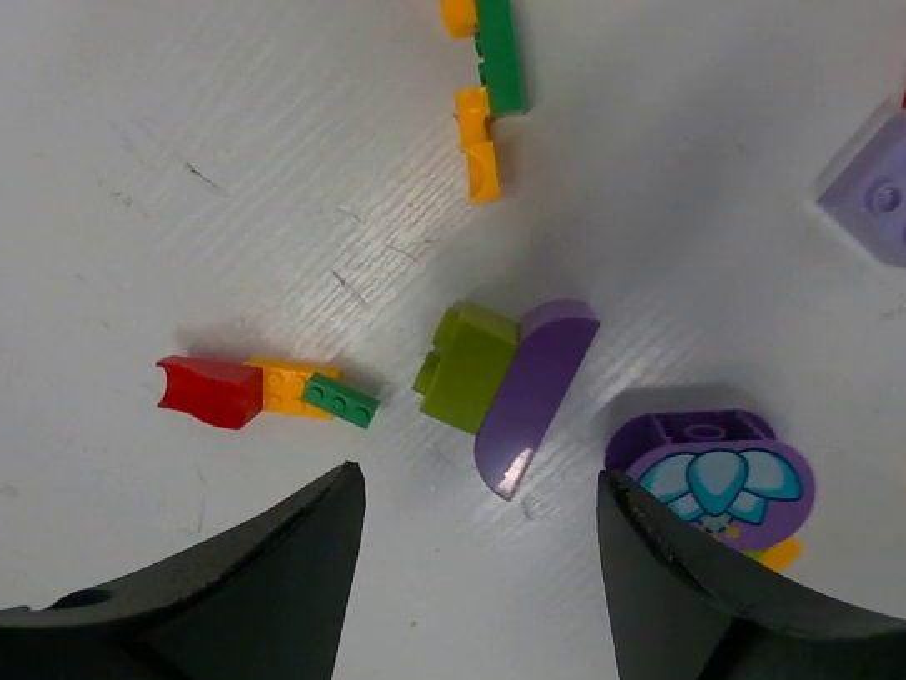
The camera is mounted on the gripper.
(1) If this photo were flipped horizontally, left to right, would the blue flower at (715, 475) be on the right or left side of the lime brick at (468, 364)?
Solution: left
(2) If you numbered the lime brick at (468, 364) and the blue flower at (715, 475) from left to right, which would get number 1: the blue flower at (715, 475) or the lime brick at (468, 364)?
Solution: the lime brick
